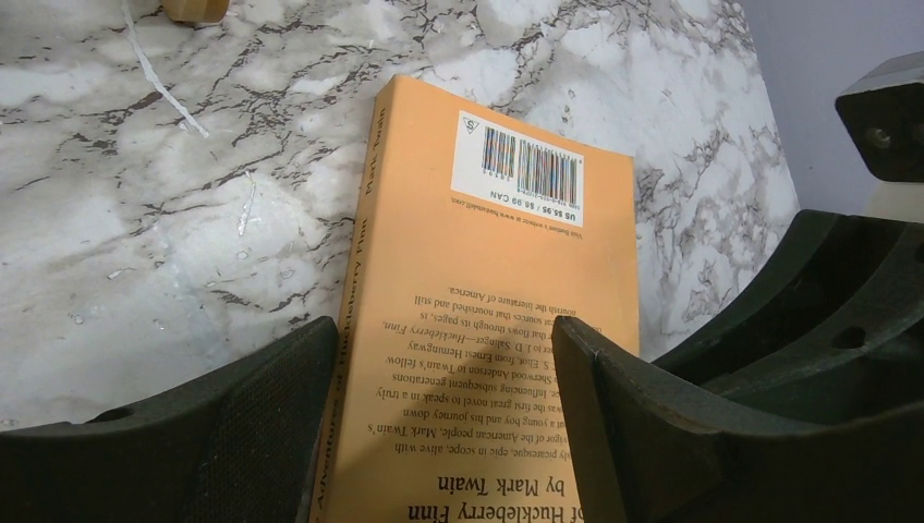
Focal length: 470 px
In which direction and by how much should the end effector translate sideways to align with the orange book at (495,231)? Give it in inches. Right by 0.7 inches
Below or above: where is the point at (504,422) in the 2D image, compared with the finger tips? Below
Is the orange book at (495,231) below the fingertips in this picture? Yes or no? No
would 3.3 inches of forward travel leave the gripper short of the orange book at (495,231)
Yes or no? No
